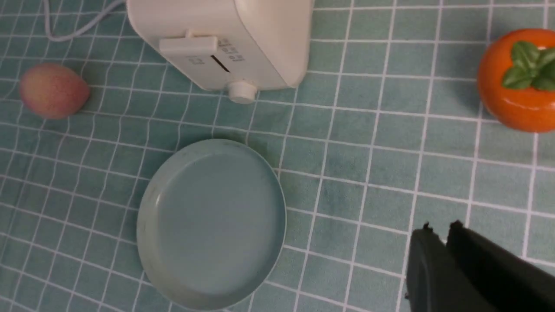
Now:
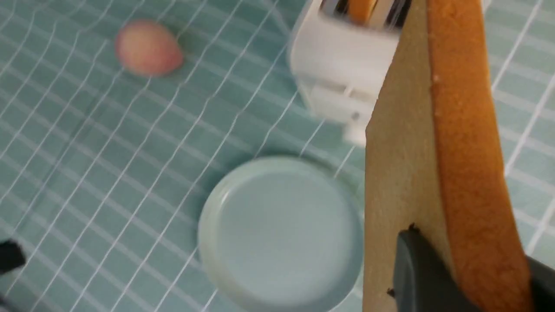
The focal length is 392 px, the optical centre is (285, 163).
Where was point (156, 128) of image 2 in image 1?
[84, 166]
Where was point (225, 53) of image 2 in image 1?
[124, 69]
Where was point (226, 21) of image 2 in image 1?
[118, 42]
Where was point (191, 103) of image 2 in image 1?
[108, 130]
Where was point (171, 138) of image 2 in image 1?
[99, 169]
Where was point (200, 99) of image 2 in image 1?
[114, 123]
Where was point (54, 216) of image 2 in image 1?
[18, 283]
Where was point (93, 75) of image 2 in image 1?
[20, 140]
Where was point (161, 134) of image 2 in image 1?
[89, 169]
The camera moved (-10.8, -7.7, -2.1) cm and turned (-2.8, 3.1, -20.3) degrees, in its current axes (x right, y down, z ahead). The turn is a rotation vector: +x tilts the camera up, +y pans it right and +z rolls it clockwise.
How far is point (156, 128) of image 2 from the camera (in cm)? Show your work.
In image 1: (84, 166)
Lens distortion: small
With the camera's turn undone = (84, 166) rotated by (2.8, -3.1, 20.3) degrees = (71, 71)
Parallax in x = 71 − 156 = -85 px
Pixels from centre = 71 − 285 = -214 px
Depth = (focal length × move right − pixels from centre × move ahead) / parallax = (392 × (-10.8) − (-214) × (-2.1)) / (-85) = (-4233.6 − 449.4) / (-85) = -4683 / (-85) = 55.1 cm
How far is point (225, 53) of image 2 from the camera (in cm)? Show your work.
In image 1: (124, 69)
Lens distortion: small
With the camera's turn undone = (124, 69) rotated by (2.8, -3.1, 20.3) degrees = (144, -10)
Parallax in x = 144 − 225 = -81 px
Pixels from centre = 144 − 285 = -141 px
Depth = (focal length × move right − pixels from centre × move ahead) / parallax = (392 × (-10.8) − (-141) × (-2.1)) / (-81) = (-4233.6 − 296.1) / (-81) = -4529.7 / (-81) = 55.9 cm
